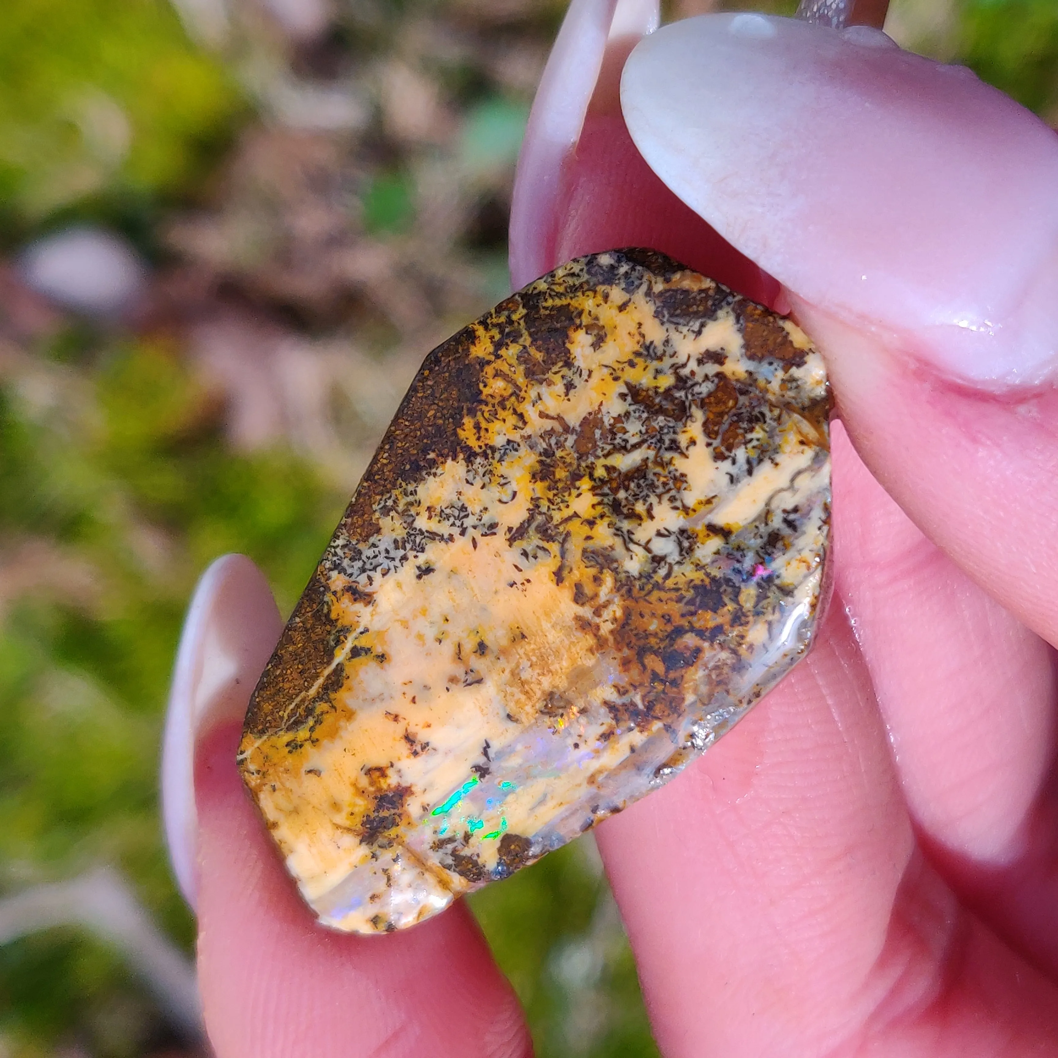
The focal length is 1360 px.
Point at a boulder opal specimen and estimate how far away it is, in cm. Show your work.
Pixel: (546, 588)
Edge pixels: (308, 900), (758, 308)
Size in pixels = √((758 - 308)² + (900 - 308)²) = 744 px
Physical size ≈ 3.8 cm
Distance = focal length × physical size / size in pixels = 1360 × 3.8 / 744 = 6.9 cm
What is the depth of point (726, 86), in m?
0.064
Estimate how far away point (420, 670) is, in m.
0.070
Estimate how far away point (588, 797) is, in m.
0.070
